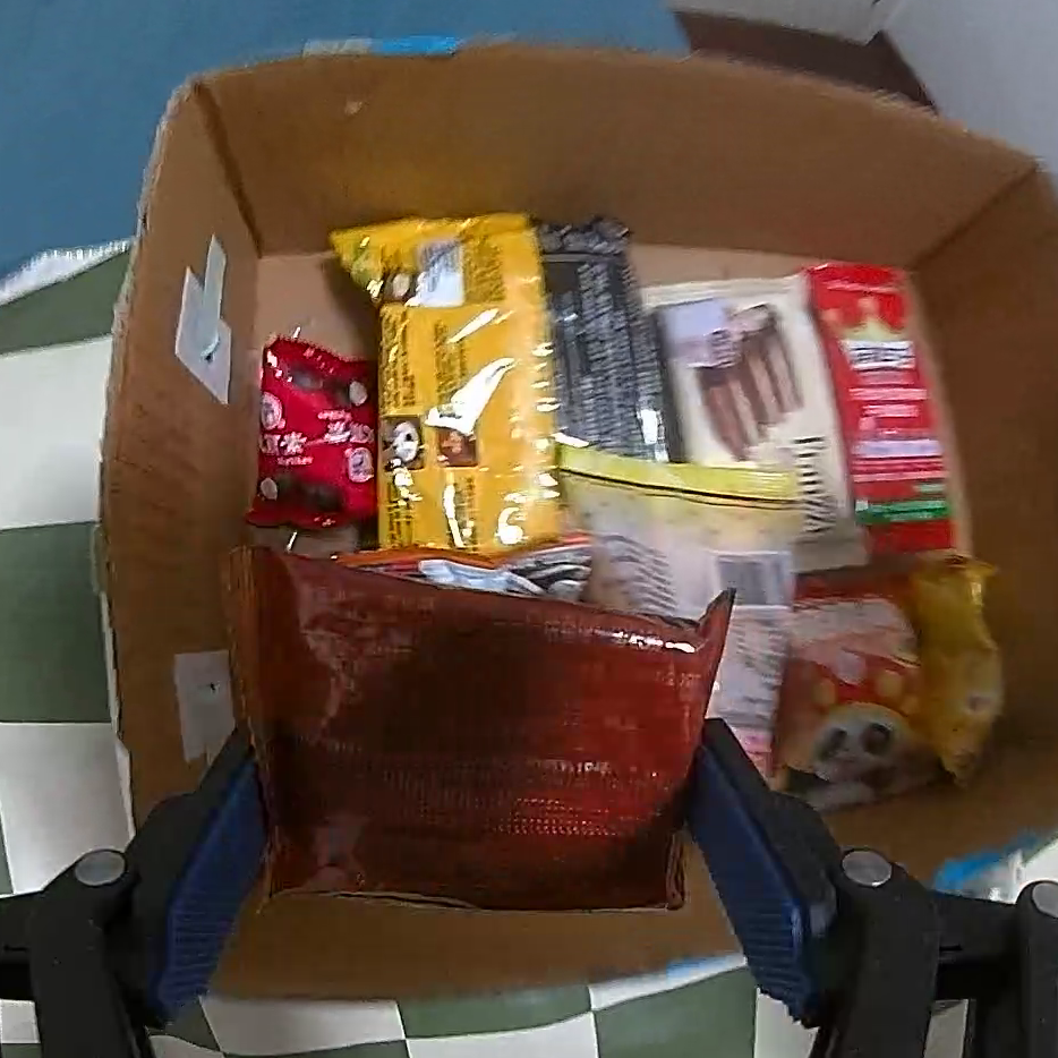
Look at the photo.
Question: Taking the yellow pack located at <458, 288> as the reference, is the dark red foil snack bag located at <451, 743> farther or closer from the camera's point of view?
Answer: closer

Question: To reach the dark red foil snack bag located at <451, 743>, which vertical direction in the picture must the yellow pack travel?
Answer: down

Question: Is the width of the yellow pack small enough for fingers that open to 11 cm? Write 1 for yes and 0 for no.
Answer: 1

